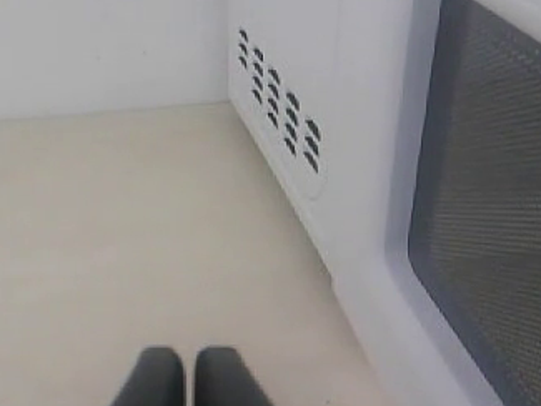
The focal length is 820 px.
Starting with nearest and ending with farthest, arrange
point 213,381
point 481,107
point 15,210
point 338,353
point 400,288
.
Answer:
point 213,381 < point 481,107 < point 400,288 < point 338,353 < point 15,210

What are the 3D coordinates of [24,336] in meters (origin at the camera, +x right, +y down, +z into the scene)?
(-0.131, 0.071, 0.425)

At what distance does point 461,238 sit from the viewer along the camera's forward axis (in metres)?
0.305

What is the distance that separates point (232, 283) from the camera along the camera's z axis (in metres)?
0.471

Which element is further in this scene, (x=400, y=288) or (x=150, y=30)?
(x=150, y=30)

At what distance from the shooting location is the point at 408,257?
361 millimetres

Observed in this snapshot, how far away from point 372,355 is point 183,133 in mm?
294

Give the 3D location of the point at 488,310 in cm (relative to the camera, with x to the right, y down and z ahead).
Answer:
(7.5, 3.7, 29.2)

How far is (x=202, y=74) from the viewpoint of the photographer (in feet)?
2.192

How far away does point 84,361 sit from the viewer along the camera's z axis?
409 millimetres

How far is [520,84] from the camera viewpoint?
0.828 ft

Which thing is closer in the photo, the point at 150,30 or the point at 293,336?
the point at 293,336

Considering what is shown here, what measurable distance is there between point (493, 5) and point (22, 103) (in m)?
0.472

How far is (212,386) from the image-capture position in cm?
10.0

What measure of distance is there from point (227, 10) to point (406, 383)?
37.5cm

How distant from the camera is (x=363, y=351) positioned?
422mm

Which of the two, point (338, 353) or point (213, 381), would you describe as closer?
point (213, 381)

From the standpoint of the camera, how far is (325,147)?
0.429m

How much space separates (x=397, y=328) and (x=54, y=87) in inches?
15.32

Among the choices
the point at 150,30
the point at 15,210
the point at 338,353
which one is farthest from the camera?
the point at 150,30

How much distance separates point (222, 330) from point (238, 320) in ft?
0.042

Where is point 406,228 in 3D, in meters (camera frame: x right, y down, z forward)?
(0.058, 0.011, 0.358)
